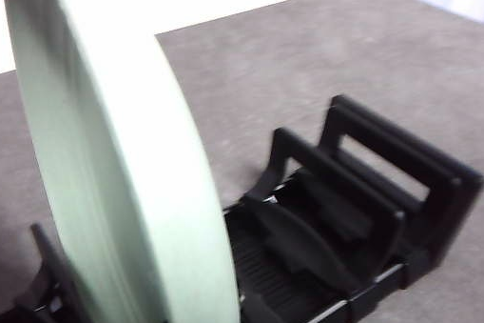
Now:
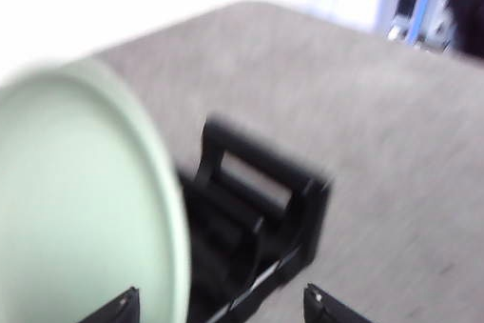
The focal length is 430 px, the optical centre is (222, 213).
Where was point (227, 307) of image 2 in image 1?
[346, 301]
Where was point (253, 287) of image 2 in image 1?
[375, 284]
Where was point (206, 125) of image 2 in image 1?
[333, 105]
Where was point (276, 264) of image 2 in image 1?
[401, 262]
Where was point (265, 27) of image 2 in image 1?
[380, 14]
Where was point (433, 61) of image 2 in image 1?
out of view
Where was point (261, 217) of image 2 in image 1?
[404, 205]
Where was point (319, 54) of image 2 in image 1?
[441, 47]
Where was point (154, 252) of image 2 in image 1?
moved
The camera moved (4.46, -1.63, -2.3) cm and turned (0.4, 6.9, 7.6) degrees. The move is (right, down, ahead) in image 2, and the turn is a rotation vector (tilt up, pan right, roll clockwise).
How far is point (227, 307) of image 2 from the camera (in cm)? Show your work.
Same point in image 1: (346, 301)
Lens distortion: small
Corrected for the turn = (346, 301) rotated by (-0.4, -6.9, -7.6) degrees = (302, 288)
Parallax in x = 302 - 227 = 75 px
Pixels from centre = 302 - 222 = 80 px
Depth = (focal length * move right - pixels from centre * move ahead) / parallax = (430 * 4.46 - 80 * (-2.3)) / 75 = (1917.8 - (-184)) / 75 = 2101.8 / 75 = 28.0 cm
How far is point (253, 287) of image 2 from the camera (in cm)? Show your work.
Same point in image 1: (375, 284)
Lens distortion: small
Corrected for the turn = (375, 284) rotated by (-0.4, -6.9, -7.6) degrees = (327, 268)
Parallax in x = 327 - 253 = 74 px
Pixels from centre = 327 - 222 = 105 px
Depth = (focal length * move right - pixels from centre * move ahead) / parallax = (430 * 4.46 - 105 * (-2.3)) / 74 = (1917.8 - (-241.5)) / 74 = 2159.3 / 74 = 29.2 cm
